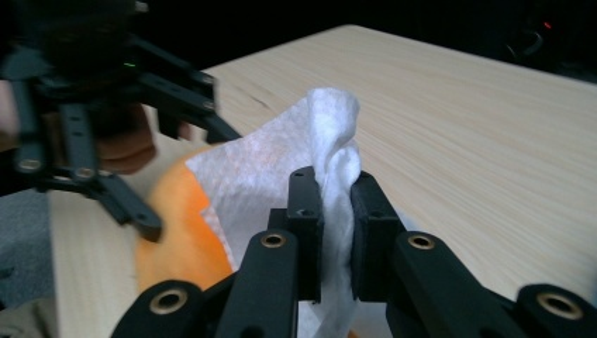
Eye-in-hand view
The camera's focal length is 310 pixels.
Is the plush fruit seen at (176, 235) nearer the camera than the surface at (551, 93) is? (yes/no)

Yes

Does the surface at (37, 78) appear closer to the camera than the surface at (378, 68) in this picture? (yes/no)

Yes

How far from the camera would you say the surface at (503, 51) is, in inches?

57.6

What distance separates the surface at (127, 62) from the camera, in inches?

7.3

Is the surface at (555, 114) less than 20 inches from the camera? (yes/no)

Yes

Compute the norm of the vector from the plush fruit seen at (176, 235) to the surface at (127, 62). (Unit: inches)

4.9

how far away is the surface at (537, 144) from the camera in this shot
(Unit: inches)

12.0

